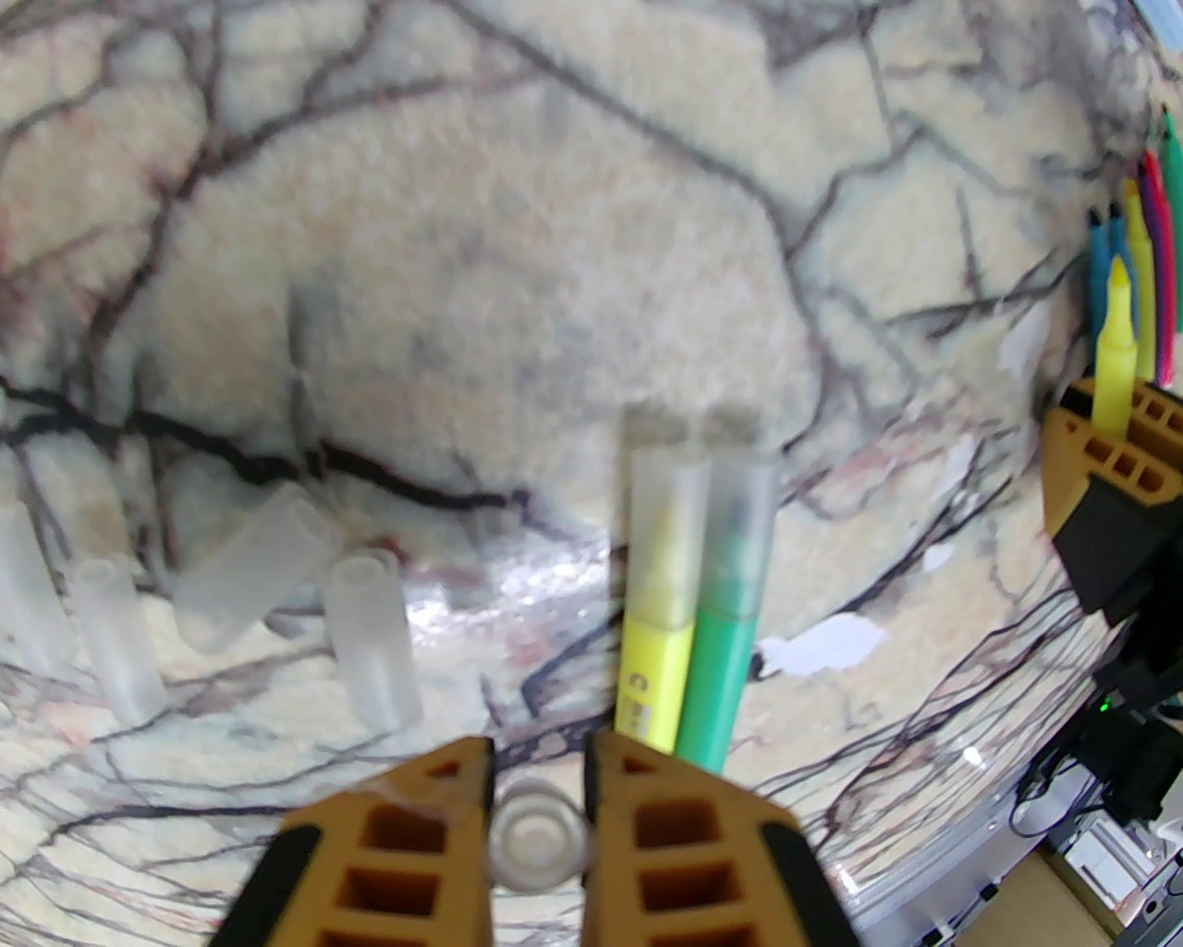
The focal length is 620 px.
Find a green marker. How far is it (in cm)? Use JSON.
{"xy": [745, 478], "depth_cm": 11.5}
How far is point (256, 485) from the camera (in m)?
0.105
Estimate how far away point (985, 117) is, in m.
0.114
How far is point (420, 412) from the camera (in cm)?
10.8
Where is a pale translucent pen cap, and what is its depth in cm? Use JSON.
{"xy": [367, 629], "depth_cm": 11.9}
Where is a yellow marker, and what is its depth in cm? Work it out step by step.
Position in the image: (667, 510)
Edge pixels: (625, 597), (696, 602)
Size in pixels = √((696 - 625)² + (602 - 597)²) = 71 px
True size ≈ 1.4 cm
Distance from the camera = focal length · true size / size in pixels = 620 · 1.4 / 71 = 12.2 cm
